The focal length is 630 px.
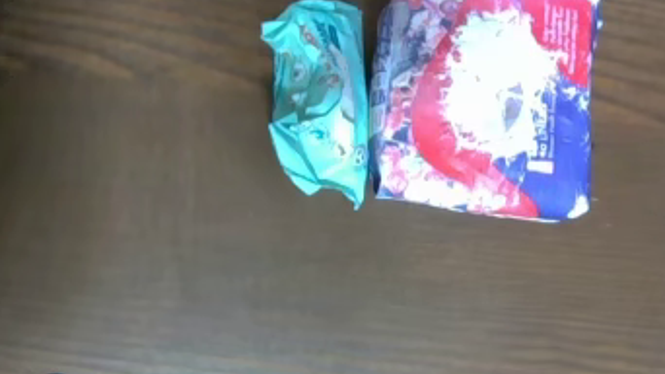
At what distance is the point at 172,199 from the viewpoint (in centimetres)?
37.5

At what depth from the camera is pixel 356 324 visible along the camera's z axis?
0.37m

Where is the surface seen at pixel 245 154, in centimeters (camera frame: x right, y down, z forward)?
(-5.1, -1.9, 38.3)

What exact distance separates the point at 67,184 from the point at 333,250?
0.16m

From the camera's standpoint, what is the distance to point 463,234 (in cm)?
38.5

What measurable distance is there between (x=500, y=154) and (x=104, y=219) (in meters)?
0.23

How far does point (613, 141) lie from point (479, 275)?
12.8cm

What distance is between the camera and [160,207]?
0.37m

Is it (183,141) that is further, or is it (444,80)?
(183,141)

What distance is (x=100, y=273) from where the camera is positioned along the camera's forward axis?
0.37 meters

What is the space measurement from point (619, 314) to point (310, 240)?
19.9 centimetres

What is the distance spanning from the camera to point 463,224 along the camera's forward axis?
0.39 meters

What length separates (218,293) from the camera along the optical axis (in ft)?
1.21

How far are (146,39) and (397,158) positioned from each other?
6.67 inches

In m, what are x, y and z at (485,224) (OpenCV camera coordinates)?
(0.095, 0.024, 0.387)

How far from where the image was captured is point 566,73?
34.2cm

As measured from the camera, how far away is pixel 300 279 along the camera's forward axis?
374 mm

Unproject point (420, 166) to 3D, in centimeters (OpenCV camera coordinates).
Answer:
(4.9, -1.1, 34.7)

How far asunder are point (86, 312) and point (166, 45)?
0.16 m

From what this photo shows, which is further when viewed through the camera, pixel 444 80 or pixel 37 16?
pixel 37 16
